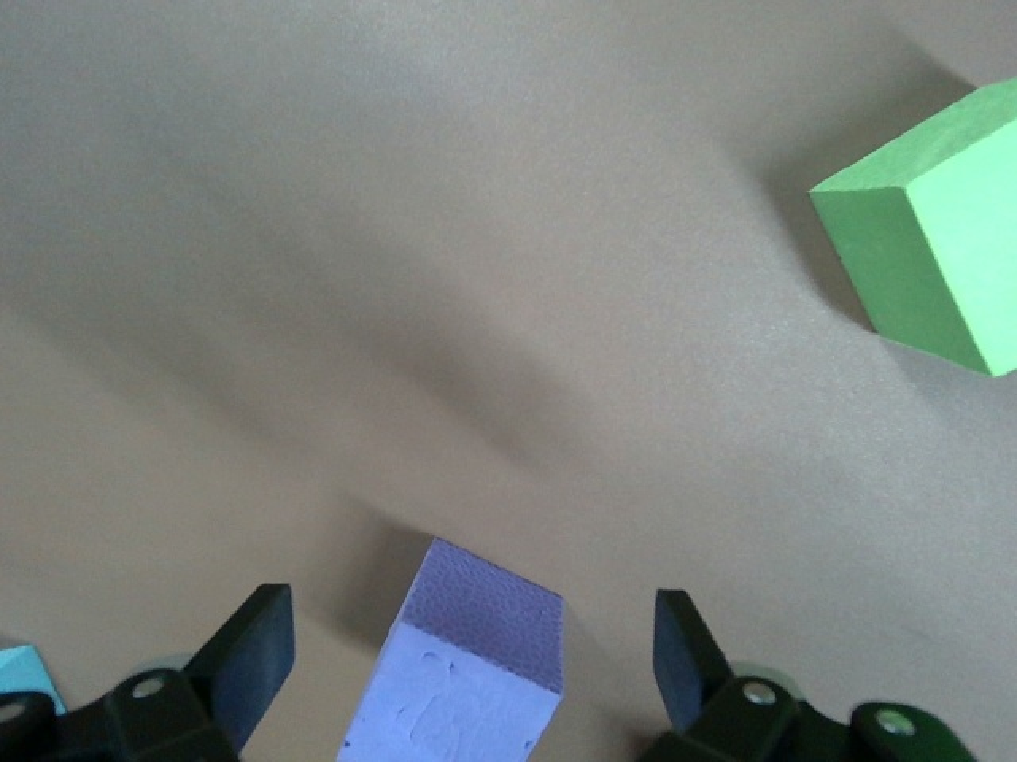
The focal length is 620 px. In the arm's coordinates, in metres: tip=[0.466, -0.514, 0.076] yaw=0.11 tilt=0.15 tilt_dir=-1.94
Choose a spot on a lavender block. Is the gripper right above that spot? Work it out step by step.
Lavender block: at (475, 634)
Going straight down, the gripper lands at: (502, 496)
Offset right in the image ≈ -0.006 m
Offset up in the image ≈ -0.032 m
Image right, in the arm's axes = (cos(yaw), sin(yaw)) = (cos(0.11), sin(0.11)) = (0.994, 0.110)
Image up, in the arm's axes = (-sin(yaw), cos(yaw)) = (-0.110, 0.994)
Move = offset right × image right + offset up × image up = -0.006 × (0.994, 0.110) + (-0.032) × (-0.110, 0.994) = (-0.002, -0.032) m
Target = tip + move = (0.466, -0.514) + (-0.002, -0.032) = (0.464, -0.546) m
Length of the move = √((-0.002)² + (-0.032)²) = 0.032 m
Lined up (within 0.02 m)? 0.032 ≥ 0.02, so no
